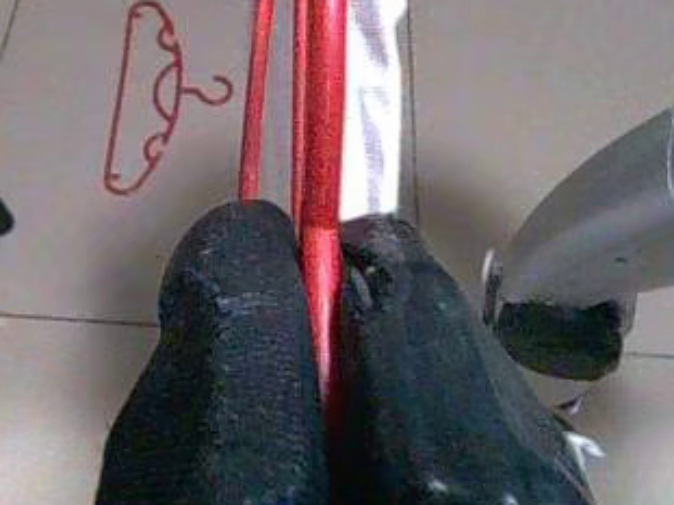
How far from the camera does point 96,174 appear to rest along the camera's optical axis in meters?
1.07

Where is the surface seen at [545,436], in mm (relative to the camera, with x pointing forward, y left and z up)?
(69, -15, -13)

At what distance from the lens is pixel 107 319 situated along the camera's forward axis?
0.98 meters

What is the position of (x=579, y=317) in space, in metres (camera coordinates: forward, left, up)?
(0.595, -0.155, -0.041)

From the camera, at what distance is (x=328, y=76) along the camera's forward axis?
0.271 ft

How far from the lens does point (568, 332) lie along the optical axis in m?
0.60

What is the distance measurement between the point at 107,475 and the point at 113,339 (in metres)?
0.93

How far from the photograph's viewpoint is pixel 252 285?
7.4cm

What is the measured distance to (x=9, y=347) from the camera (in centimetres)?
95.3

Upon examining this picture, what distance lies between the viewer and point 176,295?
77mm

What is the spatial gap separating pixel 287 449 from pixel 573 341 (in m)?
0.56

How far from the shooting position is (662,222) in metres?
0.48

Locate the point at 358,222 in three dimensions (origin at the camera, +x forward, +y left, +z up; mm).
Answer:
(91, -2, 3)

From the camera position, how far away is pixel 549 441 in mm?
69

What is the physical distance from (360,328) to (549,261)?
50.7 cm
